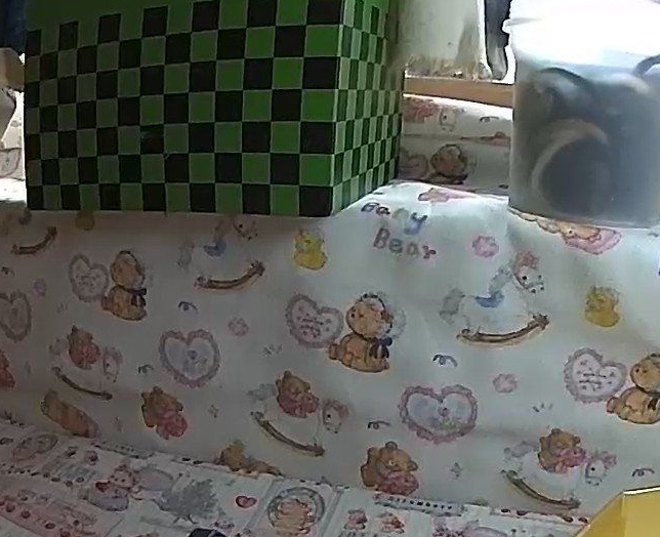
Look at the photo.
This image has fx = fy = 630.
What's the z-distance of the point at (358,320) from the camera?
28.8 cm
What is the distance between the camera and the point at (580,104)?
25.3 cm
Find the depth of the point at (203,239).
30.3 cm
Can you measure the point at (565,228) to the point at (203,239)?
16.8 cm
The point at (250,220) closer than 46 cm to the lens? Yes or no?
yes
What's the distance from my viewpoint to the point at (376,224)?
27.6 cm
